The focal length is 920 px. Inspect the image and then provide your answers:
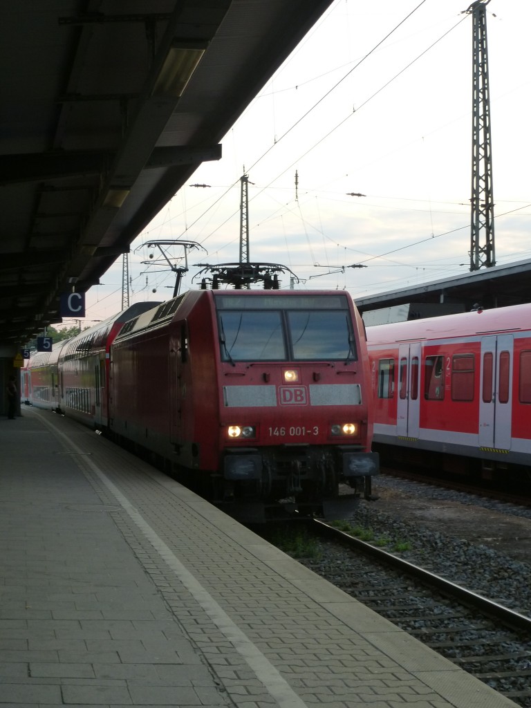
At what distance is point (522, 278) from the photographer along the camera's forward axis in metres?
19.2

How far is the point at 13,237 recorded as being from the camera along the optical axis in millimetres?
17609

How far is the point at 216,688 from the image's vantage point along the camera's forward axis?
4.32 metres

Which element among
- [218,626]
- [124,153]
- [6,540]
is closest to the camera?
[218,626]

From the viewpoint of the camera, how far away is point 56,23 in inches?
306

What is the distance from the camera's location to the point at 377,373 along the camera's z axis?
19625 millimetres

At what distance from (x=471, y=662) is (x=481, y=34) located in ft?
57.2

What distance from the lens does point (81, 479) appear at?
44.6ft

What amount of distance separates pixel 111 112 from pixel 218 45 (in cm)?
251

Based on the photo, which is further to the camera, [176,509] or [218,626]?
[176,509]

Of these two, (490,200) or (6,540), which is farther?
(490,200)

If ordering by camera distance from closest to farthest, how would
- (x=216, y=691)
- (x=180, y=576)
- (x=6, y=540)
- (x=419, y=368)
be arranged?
(x=216, y=691)
(x=180, y=576)
(x=6, y=540)
(x=419, y=368)

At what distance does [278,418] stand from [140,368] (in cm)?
599

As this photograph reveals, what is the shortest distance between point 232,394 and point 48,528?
2654 mm

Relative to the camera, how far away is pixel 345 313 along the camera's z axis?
1134cm

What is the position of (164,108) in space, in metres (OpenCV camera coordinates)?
(-0.91, -2.21, 8.26)

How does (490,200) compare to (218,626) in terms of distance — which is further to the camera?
(490,200)

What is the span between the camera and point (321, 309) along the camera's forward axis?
37.1ft

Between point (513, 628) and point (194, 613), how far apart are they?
8.99 feet

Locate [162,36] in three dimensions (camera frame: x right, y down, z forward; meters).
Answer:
(-0.84, -2.58, 7.47)

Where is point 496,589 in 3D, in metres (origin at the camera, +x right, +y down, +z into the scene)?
(2.11, 2.16, 8.41)

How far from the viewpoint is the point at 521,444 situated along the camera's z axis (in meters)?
14.1

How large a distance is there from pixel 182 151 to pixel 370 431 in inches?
174
